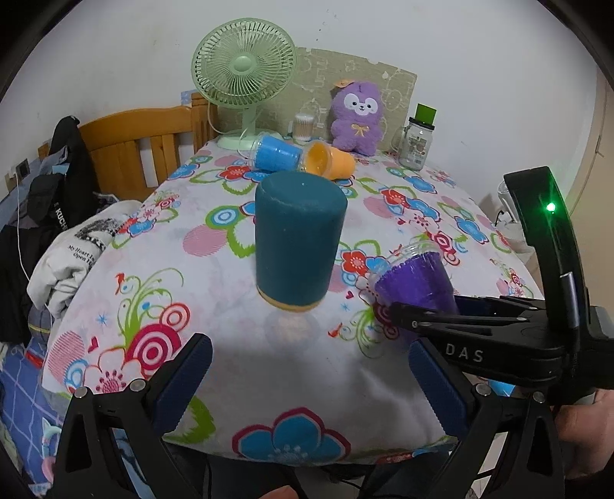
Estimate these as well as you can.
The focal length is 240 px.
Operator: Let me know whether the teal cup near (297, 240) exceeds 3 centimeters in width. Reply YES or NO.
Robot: YES.
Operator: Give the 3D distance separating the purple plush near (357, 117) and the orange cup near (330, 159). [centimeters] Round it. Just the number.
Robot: 27
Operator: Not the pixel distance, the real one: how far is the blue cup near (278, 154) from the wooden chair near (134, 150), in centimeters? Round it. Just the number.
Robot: 60
